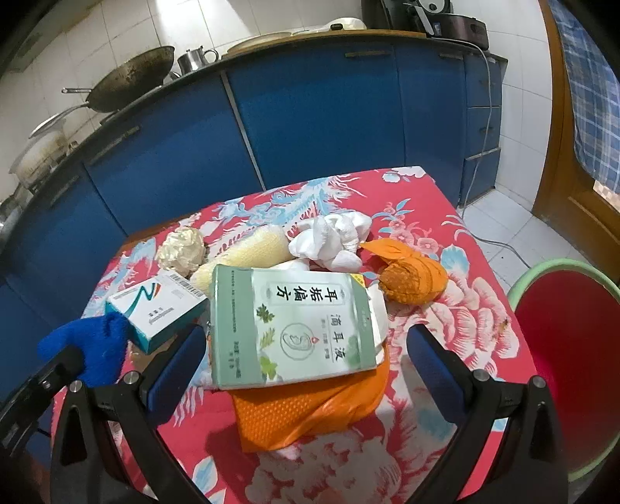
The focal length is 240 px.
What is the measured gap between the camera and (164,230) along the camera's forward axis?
362mm

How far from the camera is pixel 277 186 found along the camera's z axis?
59.4cm

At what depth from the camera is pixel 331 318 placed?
0.388ft

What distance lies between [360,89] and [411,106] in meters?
0.20

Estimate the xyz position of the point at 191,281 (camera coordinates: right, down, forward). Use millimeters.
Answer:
(-90, 18, 166)

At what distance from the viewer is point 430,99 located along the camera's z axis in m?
0.58

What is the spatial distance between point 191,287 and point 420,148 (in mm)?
812

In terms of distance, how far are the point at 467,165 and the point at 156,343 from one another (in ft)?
3.85

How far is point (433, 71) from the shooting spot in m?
0.52

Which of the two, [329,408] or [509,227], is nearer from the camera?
[329,408]

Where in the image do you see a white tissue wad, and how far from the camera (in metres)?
[333, 240], 0.184 metres

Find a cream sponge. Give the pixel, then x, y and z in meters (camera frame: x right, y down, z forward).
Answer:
[248, 248], at (-0.046, -0.007, 0.180)

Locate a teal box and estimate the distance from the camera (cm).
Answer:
(159, 306), 14.0 cm

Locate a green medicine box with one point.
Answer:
[295,326]

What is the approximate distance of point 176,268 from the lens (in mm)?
231

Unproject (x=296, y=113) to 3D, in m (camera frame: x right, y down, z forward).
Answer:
(-0.029, -0.341, 0.492)

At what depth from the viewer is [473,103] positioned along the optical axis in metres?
0.64

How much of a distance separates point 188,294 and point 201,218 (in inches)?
8.69

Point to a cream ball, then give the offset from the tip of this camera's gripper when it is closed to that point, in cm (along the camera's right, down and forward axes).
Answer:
(182, 248), offset (-13.4, -4.6, 9.8)

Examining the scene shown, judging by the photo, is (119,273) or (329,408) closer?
(329,408)

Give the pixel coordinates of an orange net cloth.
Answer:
(302, 411)

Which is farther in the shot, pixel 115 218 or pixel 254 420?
pixel 115 218

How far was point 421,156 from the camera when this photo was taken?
0.71m
